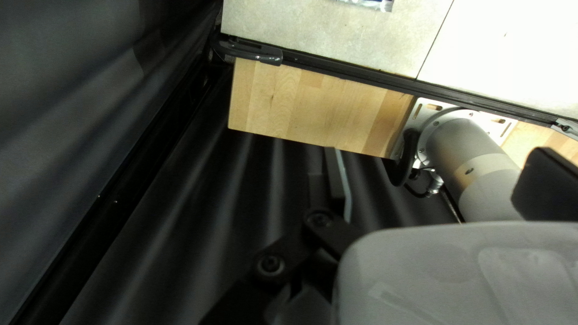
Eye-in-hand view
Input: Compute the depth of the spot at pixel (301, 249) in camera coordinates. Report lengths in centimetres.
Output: It's 10.1 centimetres away.
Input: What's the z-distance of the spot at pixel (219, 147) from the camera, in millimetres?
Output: It's about 877 millimetres away.
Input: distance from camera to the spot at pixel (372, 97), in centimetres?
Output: About 52.3 centimetres.
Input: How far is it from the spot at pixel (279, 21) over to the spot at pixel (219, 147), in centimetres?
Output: Best guess: 48.3 centimetres.
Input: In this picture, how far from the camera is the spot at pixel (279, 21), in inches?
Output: About 17.9 inches from the camera.
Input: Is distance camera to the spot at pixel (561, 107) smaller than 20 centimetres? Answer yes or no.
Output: no
